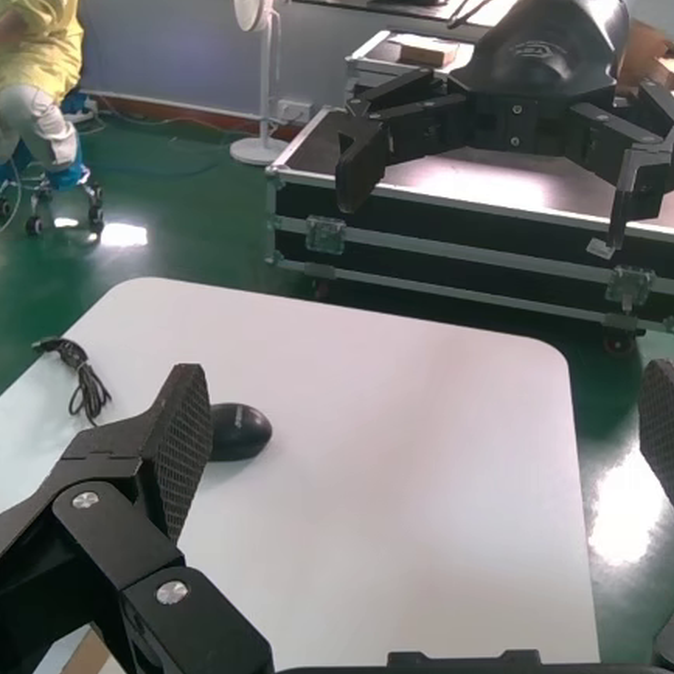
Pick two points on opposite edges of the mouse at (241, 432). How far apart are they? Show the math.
True size ~ 5.0 cm
Edge pixels: (241, 404), (241, 458)
Apparent size = 458 - 404 = 54 px
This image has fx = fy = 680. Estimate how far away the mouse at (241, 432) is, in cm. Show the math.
Distance = focal length * true size / apparent size = 680 * 5.0 / 54 = 63.0 cm
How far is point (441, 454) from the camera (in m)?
0.642
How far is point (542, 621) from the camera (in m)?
0.502
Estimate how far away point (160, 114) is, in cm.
362.3
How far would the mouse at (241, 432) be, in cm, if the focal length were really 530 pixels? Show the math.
Distance = focal length * true size / apparent size = 530 * 5.0 / 54 = 49.1 cm
